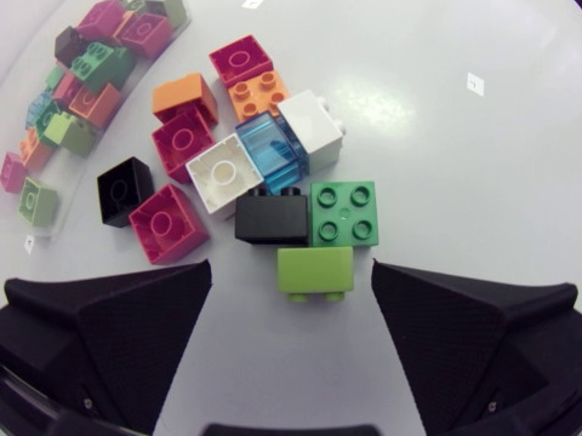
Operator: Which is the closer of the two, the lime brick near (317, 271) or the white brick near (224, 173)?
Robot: the lime brick
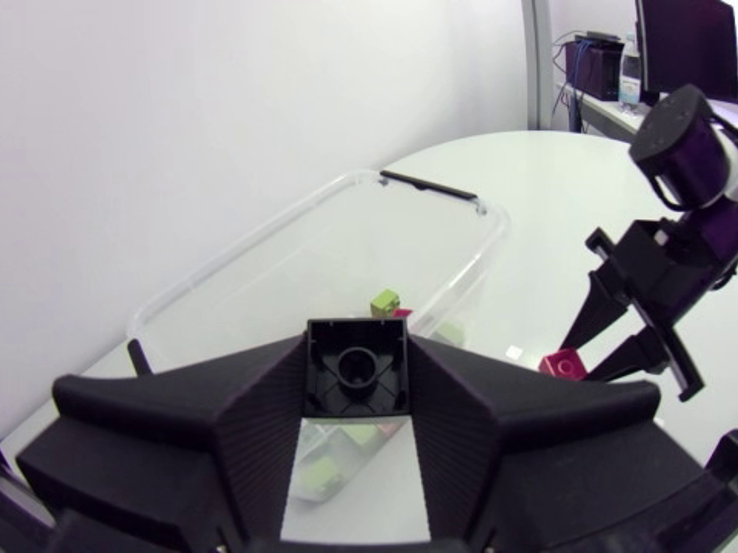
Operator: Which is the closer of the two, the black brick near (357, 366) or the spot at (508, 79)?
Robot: the black brick near (357, 366)
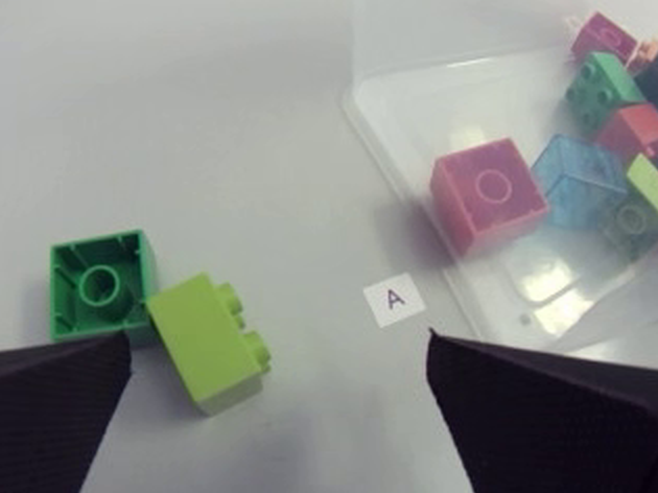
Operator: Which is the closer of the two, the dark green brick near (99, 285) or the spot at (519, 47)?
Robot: the dark green brick near (99, 285)
